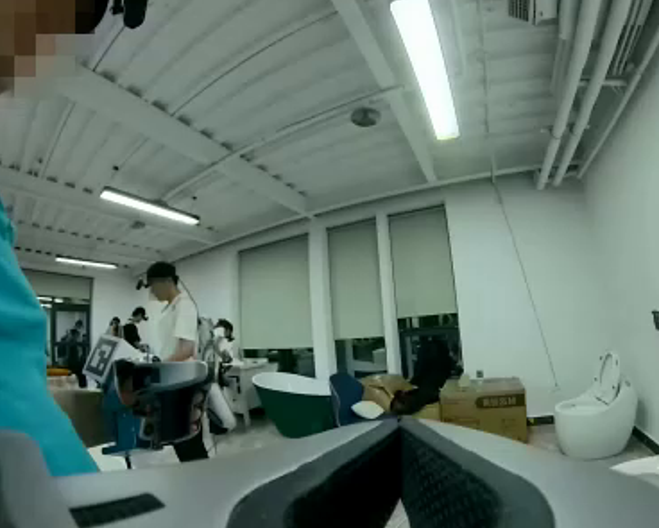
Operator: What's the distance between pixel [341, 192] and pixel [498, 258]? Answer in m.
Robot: 2.09 m
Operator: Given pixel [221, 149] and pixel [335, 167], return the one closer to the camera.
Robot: pixel [221, 149]
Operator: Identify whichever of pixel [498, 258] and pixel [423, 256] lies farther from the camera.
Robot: pixel [423, 256]
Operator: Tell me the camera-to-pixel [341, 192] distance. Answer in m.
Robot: 3.49 m
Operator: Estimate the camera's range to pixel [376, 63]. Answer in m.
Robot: 1.46 m
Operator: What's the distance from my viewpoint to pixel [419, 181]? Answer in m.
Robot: 2.94 m
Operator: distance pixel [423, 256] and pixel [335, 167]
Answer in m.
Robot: 1.46 m
